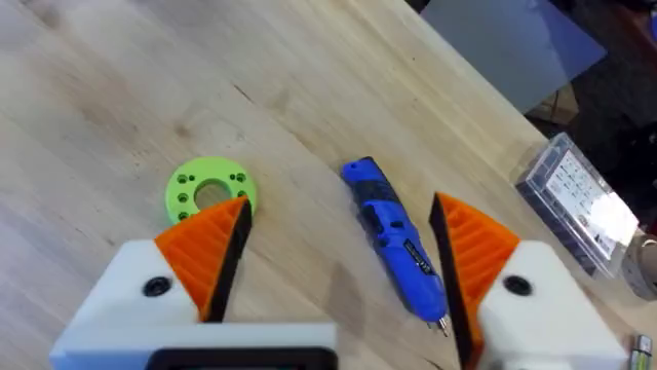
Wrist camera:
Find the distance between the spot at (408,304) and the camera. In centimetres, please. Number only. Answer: 45.0
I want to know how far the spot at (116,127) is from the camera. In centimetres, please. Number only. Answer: 38.4
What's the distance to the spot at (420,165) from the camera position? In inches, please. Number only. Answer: 20.3
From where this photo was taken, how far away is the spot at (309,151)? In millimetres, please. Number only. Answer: 459
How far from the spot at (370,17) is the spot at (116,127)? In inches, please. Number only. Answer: 14.8
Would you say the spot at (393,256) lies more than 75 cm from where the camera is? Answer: No
